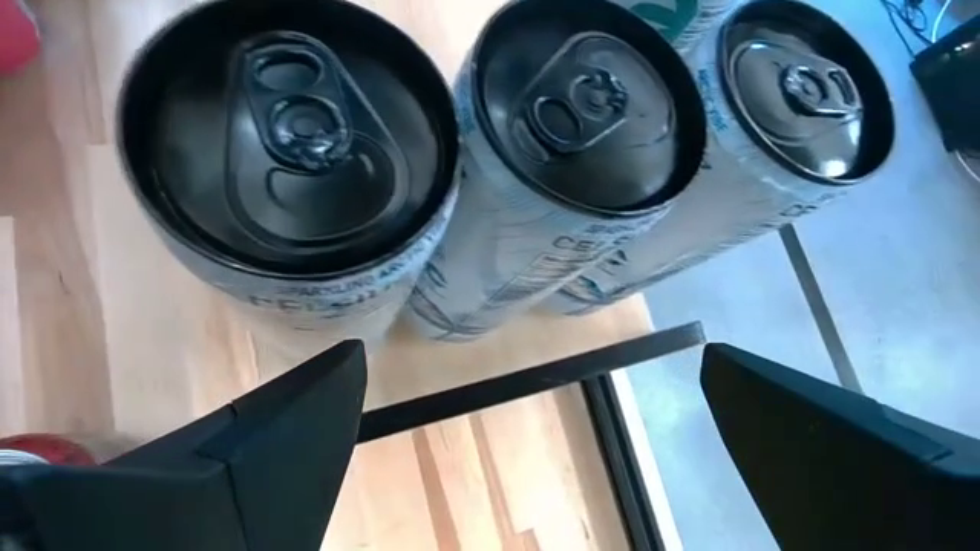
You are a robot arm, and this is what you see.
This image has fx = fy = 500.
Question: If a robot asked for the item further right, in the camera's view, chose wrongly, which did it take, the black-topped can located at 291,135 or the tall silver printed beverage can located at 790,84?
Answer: The black-topped can.

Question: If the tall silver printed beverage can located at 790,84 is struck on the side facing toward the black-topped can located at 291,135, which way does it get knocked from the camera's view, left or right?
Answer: Right.

